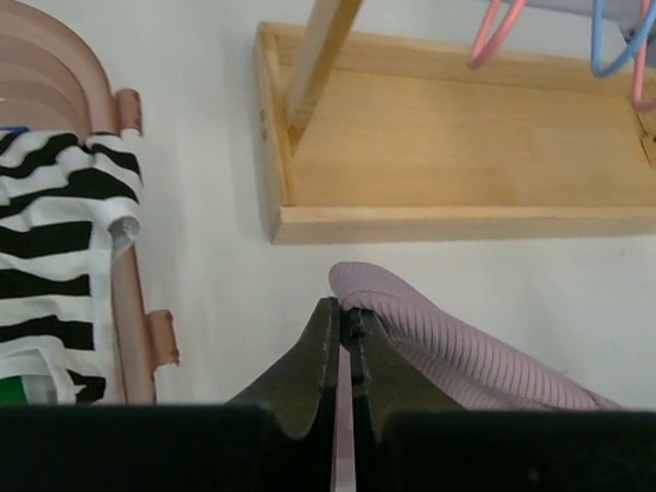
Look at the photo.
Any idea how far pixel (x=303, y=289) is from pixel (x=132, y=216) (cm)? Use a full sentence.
Taking depth into account, pixel (x=303, y=289) and pixel (x=132, y=216) are 20.7 cm apart.
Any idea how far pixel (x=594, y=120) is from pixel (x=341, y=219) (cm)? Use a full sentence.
Taking depth into account, pixel (x=594, y=120) and pixel (x=341, y=219) are 45.0 cm apart.
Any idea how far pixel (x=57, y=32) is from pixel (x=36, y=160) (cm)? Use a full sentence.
Taking depth into account, pixel (x=57, y=32) and pixel (x=36, y=160) are 11.8 cm apart.
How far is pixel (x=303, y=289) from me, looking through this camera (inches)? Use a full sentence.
The range from the camera to pixel (x=303, y=289) is 20.1 in.
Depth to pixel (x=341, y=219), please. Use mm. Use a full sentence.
From the viewpoint of this photo, pixel (x=341, y=219) is 495 mm away.
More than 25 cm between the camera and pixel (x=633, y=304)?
yep
